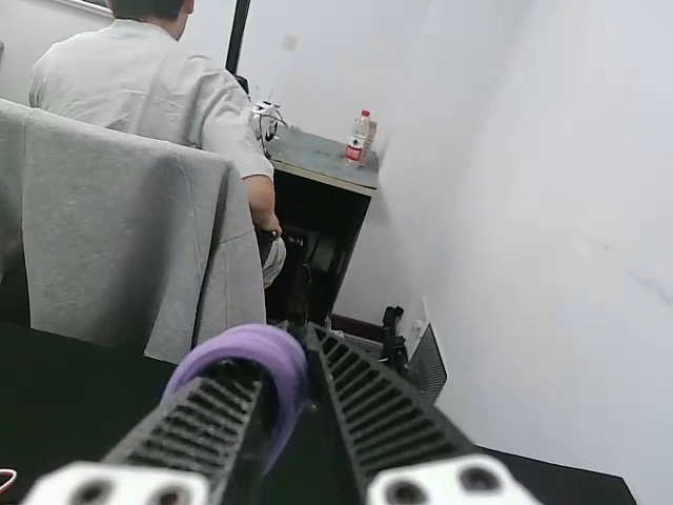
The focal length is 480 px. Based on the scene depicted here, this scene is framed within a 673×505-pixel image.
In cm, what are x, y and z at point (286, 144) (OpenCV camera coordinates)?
(-16.6, -39.9, 184.9)

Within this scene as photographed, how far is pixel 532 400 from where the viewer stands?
0.88m

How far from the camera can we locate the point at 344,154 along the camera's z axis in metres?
1.94

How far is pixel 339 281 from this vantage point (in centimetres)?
202.2

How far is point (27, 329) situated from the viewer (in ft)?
1.92

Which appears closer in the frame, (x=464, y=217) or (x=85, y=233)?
(x=85, y=233)

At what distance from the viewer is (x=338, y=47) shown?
1.84m

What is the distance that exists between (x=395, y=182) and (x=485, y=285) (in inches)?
28.18

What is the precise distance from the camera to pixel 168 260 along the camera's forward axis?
2.342ft

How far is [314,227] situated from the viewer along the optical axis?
6.579 ft

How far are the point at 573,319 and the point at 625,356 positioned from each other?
14.8 centimetres

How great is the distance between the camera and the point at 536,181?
3.617ft

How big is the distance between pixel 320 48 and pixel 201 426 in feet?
6.35

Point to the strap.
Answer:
[282,354]

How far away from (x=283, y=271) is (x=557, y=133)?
46.68 inches

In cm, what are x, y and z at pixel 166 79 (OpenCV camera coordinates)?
(-30.7, -31.7, 90.1)

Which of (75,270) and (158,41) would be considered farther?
(158,41)

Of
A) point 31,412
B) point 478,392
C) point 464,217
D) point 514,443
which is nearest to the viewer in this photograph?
point 31,412
